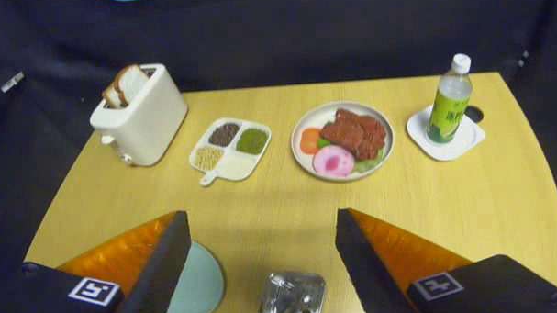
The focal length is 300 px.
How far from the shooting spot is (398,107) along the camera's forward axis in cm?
65.0

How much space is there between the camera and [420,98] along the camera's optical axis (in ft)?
2.152

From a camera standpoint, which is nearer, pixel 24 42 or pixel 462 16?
pixel 462 16

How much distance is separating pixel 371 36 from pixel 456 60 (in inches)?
12.09

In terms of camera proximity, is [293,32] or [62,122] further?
[62,122]

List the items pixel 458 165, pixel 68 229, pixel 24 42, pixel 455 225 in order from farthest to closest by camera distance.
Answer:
pixel 24 42
pixel 68 229
pixel 458 165
pixel 455 225

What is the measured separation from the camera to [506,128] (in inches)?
20.75

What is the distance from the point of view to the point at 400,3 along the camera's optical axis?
1.817 ft

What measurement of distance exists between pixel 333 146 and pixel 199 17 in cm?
46.9

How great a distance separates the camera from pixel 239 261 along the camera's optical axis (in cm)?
47.7

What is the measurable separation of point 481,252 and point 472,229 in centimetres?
5.5

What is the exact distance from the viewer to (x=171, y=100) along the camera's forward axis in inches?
27.06

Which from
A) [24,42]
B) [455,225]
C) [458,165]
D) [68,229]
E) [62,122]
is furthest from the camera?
[62,122]

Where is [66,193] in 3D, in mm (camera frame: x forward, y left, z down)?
(637, 537, 139)

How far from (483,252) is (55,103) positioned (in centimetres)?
132.8

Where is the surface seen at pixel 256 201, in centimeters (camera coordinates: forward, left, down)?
(55.6, 4.0, 9.7)

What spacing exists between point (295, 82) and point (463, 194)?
0.537 metres

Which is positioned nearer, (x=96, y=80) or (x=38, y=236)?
(x=38, y=236)

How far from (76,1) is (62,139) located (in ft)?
2.077

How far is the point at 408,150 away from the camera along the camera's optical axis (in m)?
0.566

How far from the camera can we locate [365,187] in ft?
1.750

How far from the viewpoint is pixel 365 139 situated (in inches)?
22.03

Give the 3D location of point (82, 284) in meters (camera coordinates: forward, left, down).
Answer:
(0.074, 0.061, 0.052)
